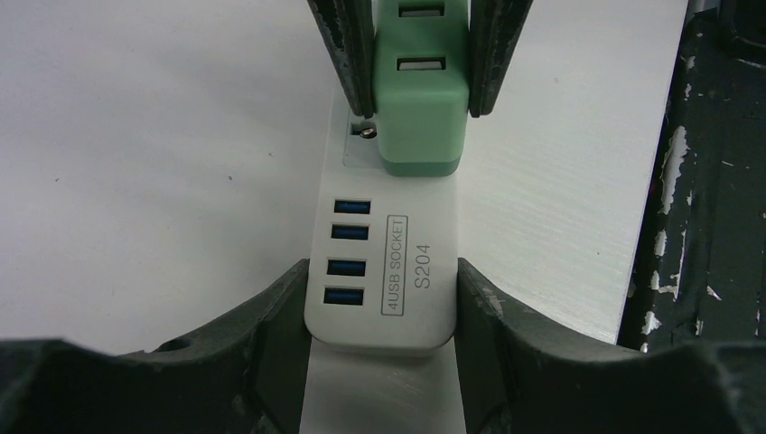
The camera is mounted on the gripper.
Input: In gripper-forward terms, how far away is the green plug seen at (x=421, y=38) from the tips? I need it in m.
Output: 0.018 m
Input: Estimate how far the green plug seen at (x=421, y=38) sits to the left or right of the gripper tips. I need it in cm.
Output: 1.0 cm to the right
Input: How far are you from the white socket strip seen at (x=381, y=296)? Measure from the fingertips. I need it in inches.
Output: 1.1 in
